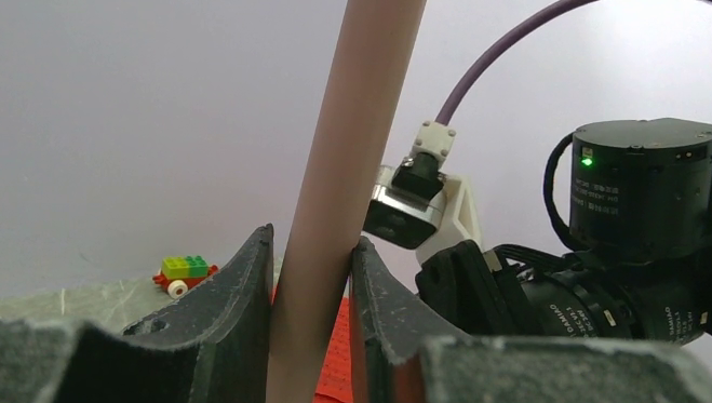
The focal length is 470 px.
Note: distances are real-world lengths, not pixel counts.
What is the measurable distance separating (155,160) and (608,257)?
0.62m

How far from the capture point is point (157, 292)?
700 millimetres

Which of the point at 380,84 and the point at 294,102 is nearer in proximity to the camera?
the point at 380,84

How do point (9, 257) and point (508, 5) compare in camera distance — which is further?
point (508, 5)

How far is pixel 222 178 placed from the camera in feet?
2.56

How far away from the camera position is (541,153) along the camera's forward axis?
0.74m

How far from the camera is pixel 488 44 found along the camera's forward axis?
78.1 cm

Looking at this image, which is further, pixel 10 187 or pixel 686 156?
pixel 10 187

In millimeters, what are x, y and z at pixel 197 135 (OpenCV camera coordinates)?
(-249, -103, 716)

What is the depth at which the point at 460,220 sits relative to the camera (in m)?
0.23

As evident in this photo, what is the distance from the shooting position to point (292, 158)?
2.905 ft

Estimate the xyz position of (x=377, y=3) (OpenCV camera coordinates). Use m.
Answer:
(0.005, -0.044, 0.103)

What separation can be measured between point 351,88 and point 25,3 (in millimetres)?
568

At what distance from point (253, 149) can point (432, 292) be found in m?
0.66

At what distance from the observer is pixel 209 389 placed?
0.203 ft

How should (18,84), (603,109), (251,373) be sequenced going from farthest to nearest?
(603,109)
(18,84)
(251,373)

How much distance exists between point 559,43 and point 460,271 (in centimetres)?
64.7

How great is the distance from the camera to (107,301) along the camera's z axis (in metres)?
0.64

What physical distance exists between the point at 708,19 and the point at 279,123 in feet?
2.09

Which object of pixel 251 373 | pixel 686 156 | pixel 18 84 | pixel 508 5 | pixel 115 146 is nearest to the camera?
pixel 251 373

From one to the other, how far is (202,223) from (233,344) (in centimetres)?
74.7

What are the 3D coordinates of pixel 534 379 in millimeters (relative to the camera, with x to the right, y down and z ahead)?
(12, 13, 34)

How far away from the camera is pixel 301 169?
918mm
